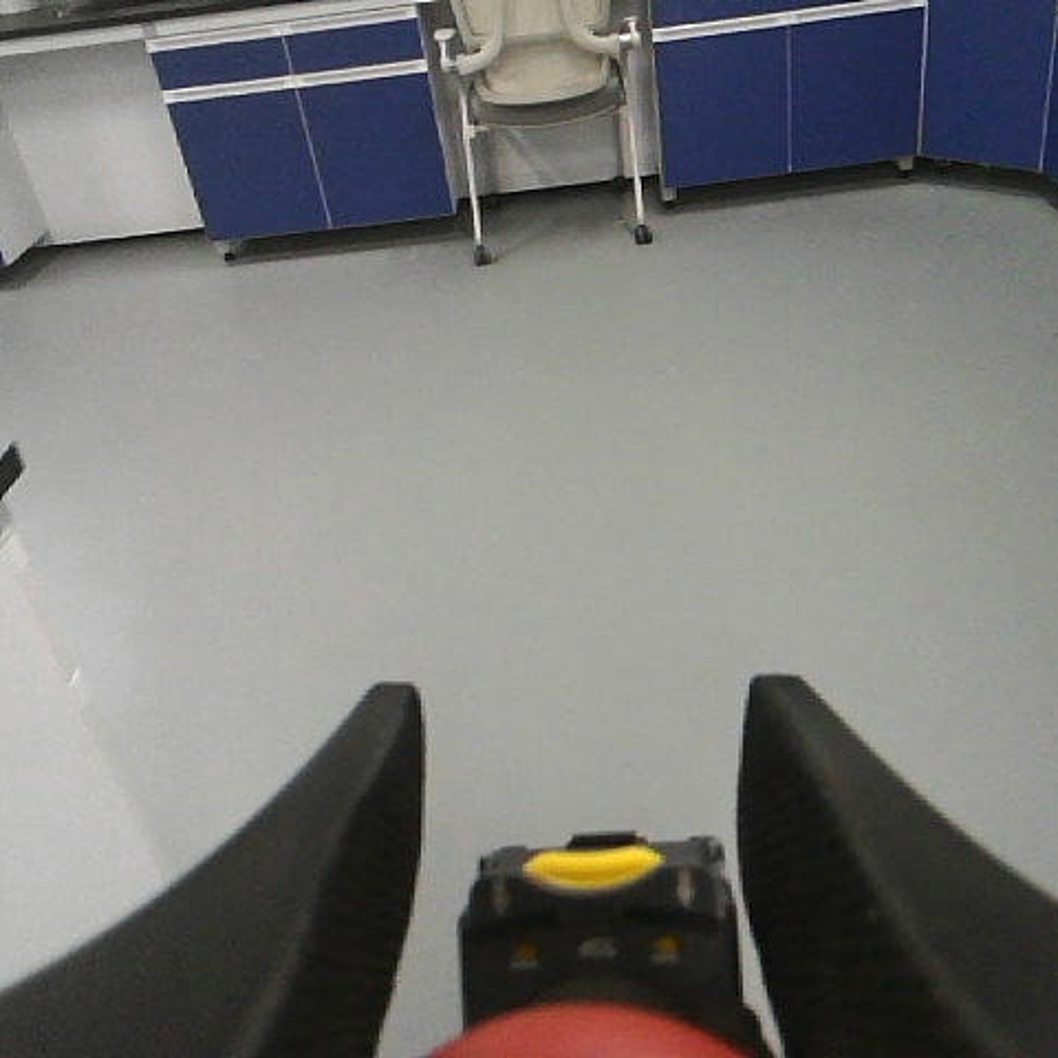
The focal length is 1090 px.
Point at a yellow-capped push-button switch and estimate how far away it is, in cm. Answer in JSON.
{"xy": [565, 869], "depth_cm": 12.8}
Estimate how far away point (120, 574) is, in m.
2.036
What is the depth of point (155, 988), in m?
0.065
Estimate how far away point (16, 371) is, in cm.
291.3
